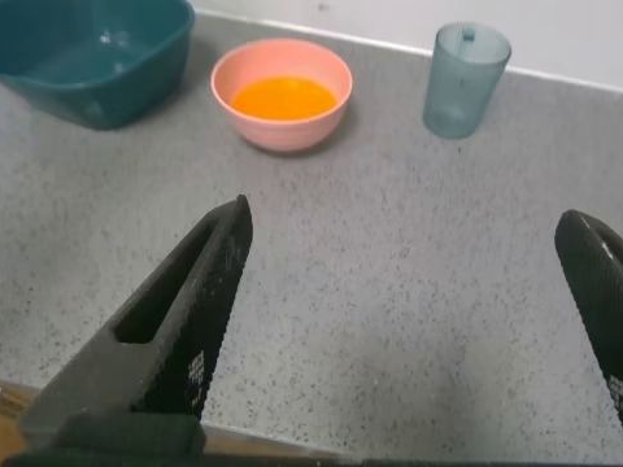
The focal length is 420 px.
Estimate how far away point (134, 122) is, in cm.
49.6
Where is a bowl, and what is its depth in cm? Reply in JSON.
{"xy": [244, 119], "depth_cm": 41.4}
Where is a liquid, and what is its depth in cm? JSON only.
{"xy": [280, 96], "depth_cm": 50.5}
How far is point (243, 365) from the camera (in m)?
0.34
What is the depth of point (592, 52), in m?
0.59
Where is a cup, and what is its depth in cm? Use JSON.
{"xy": [464, 81], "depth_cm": 45.3}
